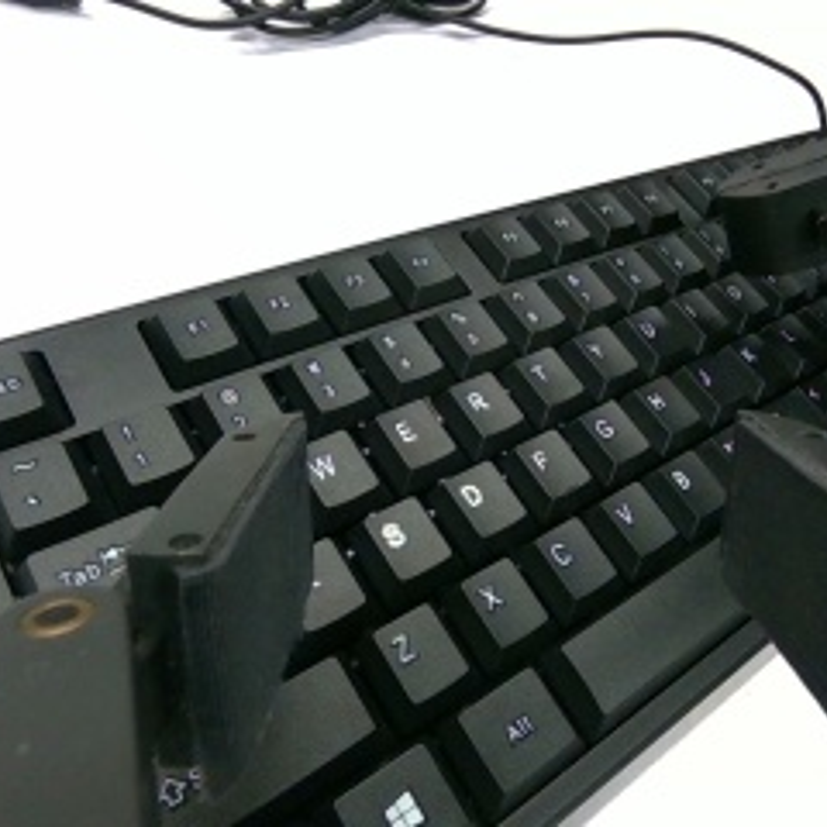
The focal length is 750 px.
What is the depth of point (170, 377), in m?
0.151
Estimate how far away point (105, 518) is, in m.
0.131
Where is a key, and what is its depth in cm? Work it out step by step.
Pixel: (508, 739)
Edges: (462, 777), (558, 710)
Size in pixels = sqrt((558 - 462)^2 + (777 - 710)^2) = 117 px
True size ≈ 2.0 cm
Distance from the camera = focal length * true size / size in pixels = 750 * 2.0 / 117 = 12.8 cm
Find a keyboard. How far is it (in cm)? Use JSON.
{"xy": [518, 353], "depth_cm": 18.1}
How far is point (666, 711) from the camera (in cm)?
14.2
